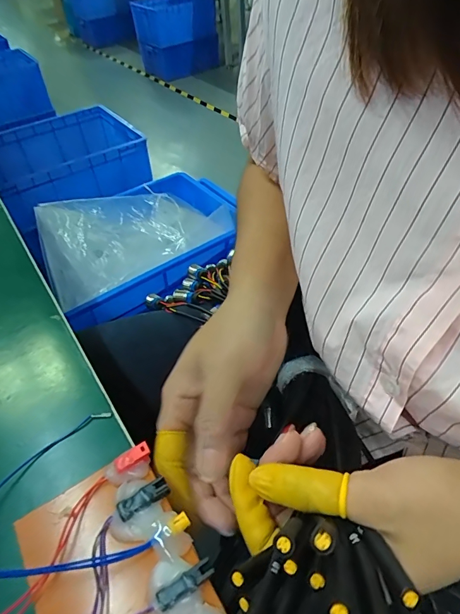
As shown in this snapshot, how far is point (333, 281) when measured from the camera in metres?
0.24

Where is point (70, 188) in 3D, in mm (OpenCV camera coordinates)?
(-410, -303, 1008)

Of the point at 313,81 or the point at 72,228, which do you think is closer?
the point at 313,81

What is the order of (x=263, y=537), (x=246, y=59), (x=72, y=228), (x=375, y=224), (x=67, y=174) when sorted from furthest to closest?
(x=67, y=174)
(x=72, y=228)
(x=246, y=59)
(x=375, y=224)
(x=263, y=537)

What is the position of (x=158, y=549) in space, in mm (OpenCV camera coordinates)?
(-34, 114, 186)

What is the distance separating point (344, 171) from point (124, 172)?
102.3 cm

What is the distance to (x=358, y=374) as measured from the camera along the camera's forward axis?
24.5 centimetres

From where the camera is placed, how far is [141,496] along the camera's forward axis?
0.651ft

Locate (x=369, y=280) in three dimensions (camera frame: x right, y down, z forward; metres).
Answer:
(0.082, -0.015, 0.230)

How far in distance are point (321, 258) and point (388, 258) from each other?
4.0 cm

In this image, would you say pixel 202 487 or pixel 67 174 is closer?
pixel 202 487

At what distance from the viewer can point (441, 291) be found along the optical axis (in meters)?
0.20

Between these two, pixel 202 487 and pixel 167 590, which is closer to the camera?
pixel 167 590

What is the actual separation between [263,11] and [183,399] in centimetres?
27.3

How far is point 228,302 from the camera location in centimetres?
29.0

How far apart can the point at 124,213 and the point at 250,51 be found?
58.1 cm

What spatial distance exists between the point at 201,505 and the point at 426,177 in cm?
22.5

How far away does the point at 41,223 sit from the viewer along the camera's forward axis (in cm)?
72.6

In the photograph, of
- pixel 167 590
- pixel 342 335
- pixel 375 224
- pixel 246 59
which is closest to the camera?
pixel 167 590

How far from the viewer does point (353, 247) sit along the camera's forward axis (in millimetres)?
232

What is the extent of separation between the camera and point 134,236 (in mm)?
809

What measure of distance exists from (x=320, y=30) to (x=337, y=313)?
0.519 feet

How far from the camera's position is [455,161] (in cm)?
19.1
